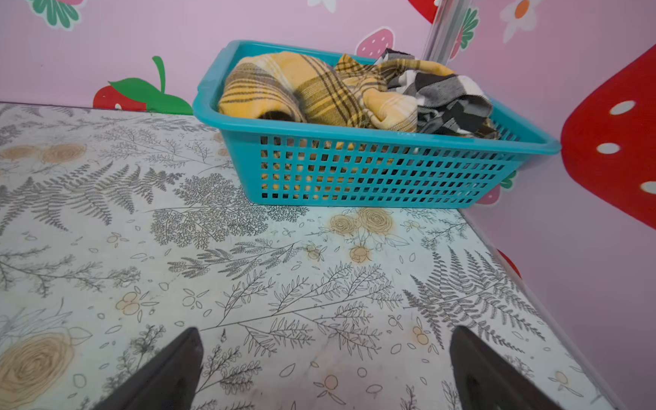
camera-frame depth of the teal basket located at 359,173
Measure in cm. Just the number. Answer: 24.9
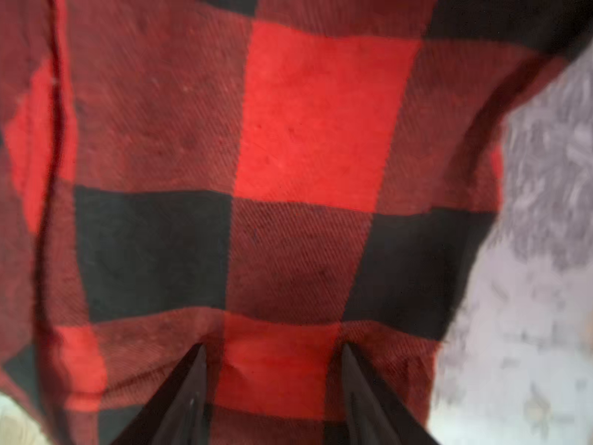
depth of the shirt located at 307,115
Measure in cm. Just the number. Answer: 7.8
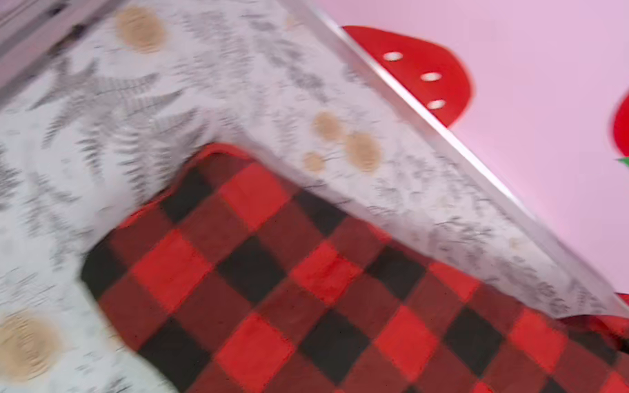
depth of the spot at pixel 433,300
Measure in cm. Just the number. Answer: 36.4
